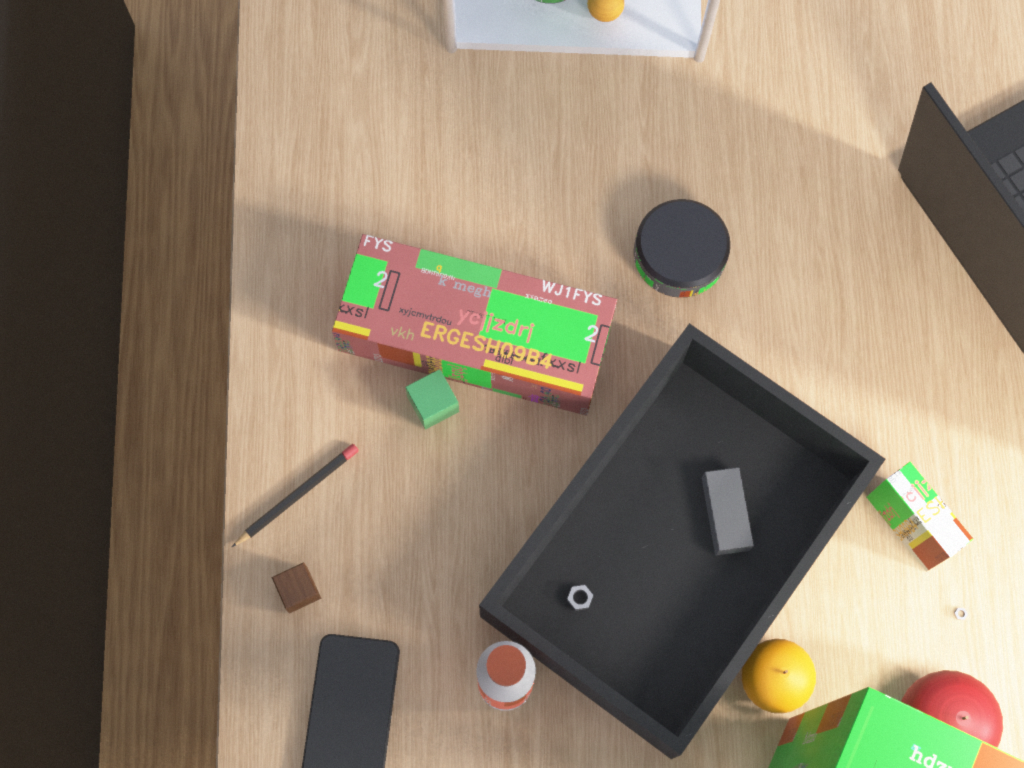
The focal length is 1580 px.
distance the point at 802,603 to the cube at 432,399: 36 centimetres
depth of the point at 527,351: 136 centimetres
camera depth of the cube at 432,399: 137 centimetres
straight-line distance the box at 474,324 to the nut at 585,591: 25 centimetres
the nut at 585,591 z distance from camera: 135 centimetres
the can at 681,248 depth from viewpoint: 141 centimetres
